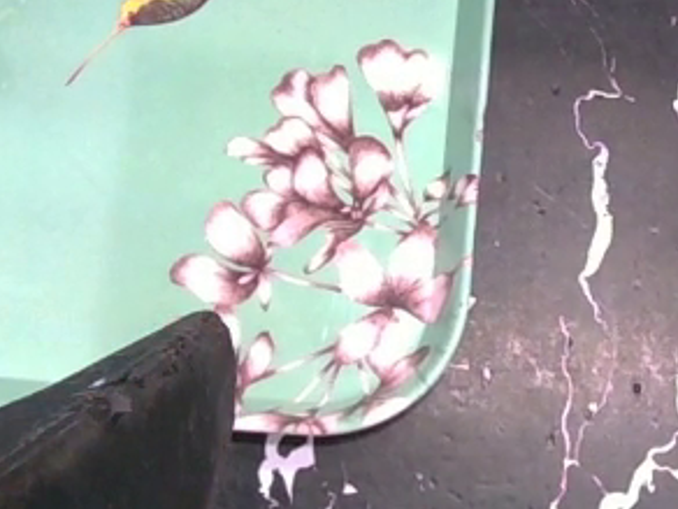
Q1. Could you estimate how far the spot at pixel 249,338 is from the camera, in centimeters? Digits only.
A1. 33.1

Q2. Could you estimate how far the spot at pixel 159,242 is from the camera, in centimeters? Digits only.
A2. 33.9

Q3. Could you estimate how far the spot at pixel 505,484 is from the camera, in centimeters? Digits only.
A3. 32.1

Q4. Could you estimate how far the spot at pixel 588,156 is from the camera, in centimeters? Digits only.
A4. 34.4

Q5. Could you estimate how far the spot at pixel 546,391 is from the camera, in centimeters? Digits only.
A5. 32.7

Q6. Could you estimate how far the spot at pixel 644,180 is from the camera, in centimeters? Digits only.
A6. 34.2

